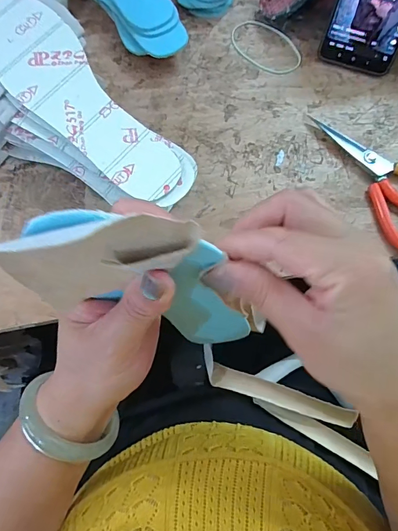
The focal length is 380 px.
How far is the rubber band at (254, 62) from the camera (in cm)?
42.2
